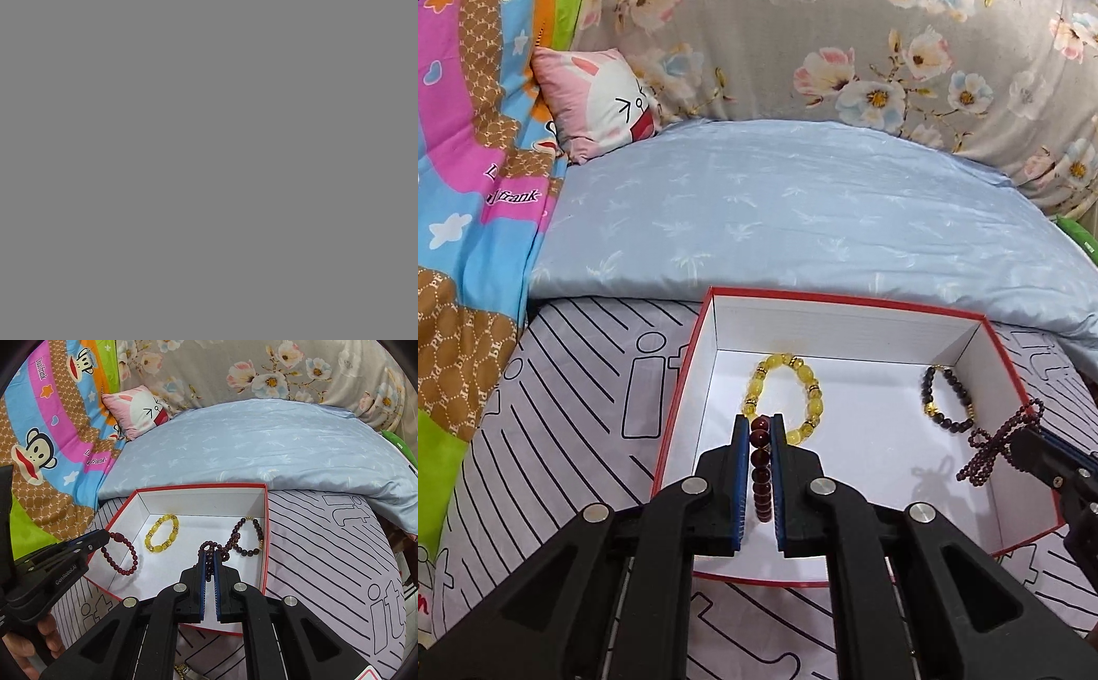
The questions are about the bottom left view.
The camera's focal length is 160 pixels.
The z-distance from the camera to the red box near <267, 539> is 15.1 cm.
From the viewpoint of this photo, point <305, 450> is 32.1 cm away.
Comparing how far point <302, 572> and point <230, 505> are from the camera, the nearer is point <302, 572>.
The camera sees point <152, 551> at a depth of 24.6 cm.
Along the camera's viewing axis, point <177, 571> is 21.4 cm out.
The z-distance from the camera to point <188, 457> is 38.6 cm.
